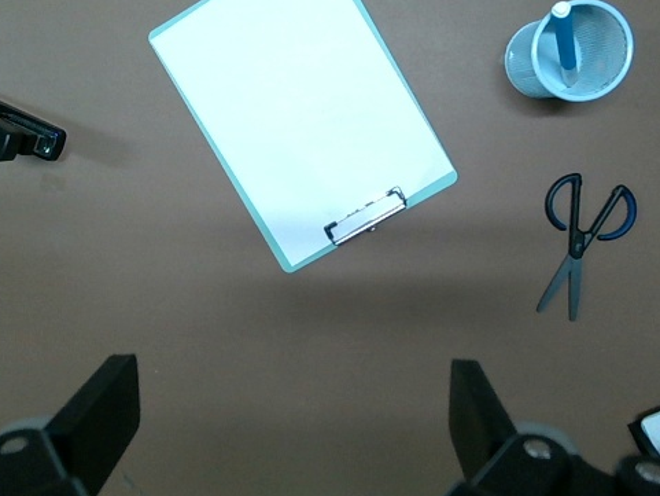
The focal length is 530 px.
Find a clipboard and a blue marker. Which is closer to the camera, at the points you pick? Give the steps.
Clipboard: at (303, 100), depth: about 58.2 cm
Blue marker: at (561, 37), depth: about 48.4 cm
Comparison: 48.4 < 58.2
Closer: blue marker
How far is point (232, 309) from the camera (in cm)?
61.4
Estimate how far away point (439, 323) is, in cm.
60.2
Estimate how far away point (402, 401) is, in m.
0.614
